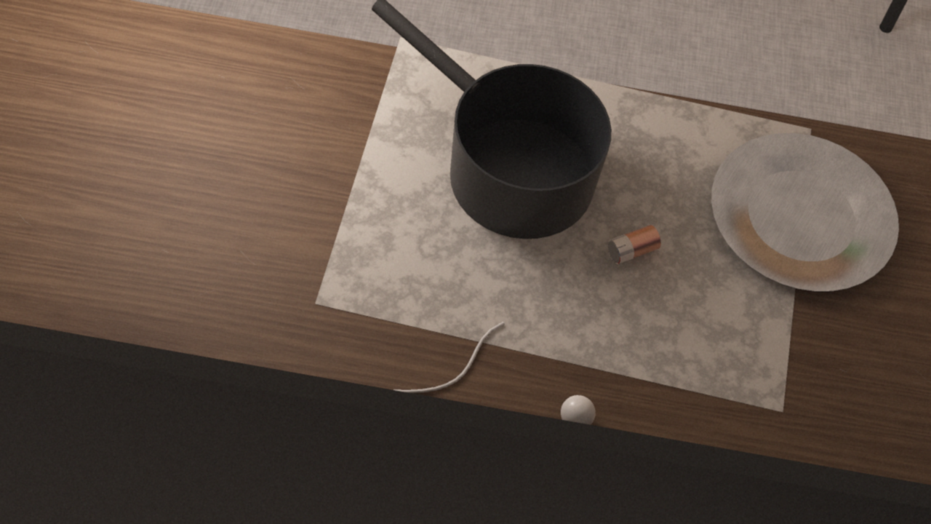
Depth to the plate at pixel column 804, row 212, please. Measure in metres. I'd say 1.8 meters.
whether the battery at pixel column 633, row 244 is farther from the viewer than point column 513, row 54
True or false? false
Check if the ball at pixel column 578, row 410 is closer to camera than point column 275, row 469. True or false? false
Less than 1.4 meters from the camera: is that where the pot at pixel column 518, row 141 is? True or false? false
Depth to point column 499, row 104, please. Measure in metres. Roughly 1.8 meters.
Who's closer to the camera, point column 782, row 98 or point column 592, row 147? The closer one is point column 592, row 147.
